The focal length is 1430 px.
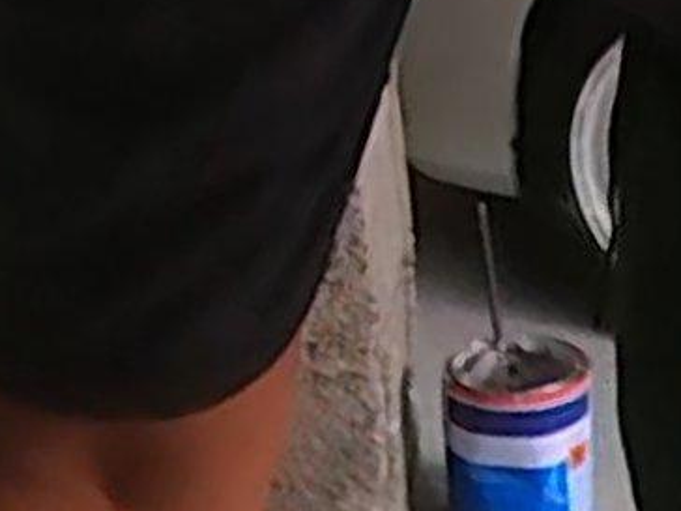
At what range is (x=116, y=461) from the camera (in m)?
0.377

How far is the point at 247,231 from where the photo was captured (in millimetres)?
325

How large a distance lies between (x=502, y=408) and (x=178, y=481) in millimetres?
1210

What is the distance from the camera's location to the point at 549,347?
1.678m

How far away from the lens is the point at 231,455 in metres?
0.392

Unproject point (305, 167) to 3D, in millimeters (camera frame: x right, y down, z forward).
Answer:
(-8, -20, 323)

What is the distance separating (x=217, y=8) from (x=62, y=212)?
6.4 cm

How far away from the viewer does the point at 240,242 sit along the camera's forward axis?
325mm

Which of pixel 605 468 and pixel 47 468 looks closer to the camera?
pixel 47 468

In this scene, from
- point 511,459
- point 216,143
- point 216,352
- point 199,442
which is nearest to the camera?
point 216,143

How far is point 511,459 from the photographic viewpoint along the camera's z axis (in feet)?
5.166

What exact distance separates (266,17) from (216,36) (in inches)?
0.48

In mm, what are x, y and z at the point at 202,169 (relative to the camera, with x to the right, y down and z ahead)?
(-30, -19, 307)

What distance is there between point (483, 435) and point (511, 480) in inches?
3.84

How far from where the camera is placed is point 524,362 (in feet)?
5.449

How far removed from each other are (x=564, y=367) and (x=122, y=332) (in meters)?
1.364

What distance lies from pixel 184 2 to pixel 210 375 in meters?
0.107

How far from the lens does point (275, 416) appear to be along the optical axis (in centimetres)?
39.4

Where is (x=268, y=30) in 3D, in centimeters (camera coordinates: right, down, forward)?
(-1.5, -4.6, 29.3)

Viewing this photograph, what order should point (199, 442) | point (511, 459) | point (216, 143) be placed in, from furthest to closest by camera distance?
1. point (511, 459)
2. point (199, 442)
3. point (216, 143)

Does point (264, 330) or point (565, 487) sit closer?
point (264, 330)

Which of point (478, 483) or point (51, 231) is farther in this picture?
point (478, 483)

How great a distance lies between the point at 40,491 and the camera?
36.8 cm
